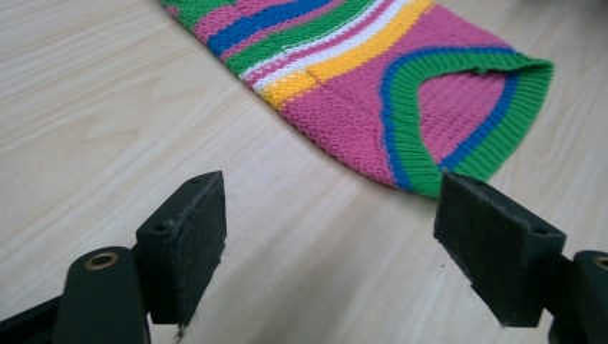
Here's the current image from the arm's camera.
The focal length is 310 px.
Input: The sweater at (402,93) is how far from the camera (centimeters)? Roughly is fine. Tell me briefly.
Output: Looks like 18 centimetres.
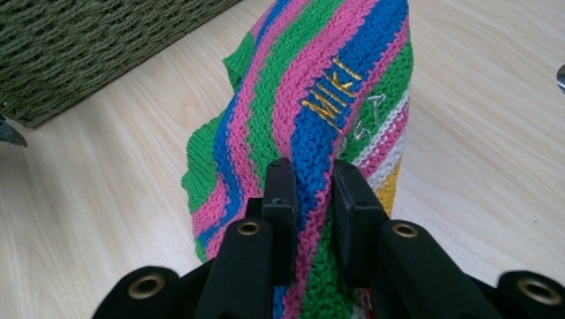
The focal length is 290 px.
Input: The spot at pixel (545,89) is how far from the camera (centimeters)? Roughly is fine. Tell me briefly.
Output: Looks like 23 centimetres.
